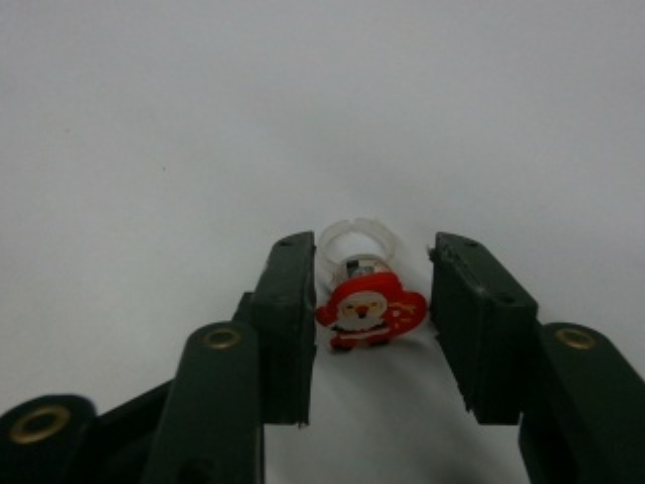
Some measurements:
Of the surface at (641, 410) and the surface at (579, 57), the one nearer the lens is the surface at (641, 410).
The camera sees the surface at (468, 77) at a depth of 5.5 in.
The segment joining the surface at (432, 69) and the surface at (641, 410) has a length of 4.7 in.
